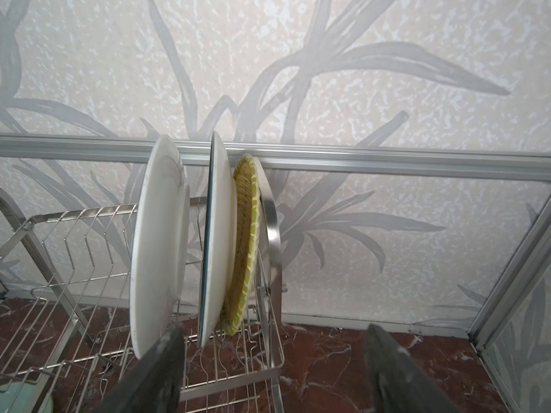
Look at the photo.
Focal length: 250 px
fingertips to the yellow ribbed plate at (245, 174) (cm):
16.3
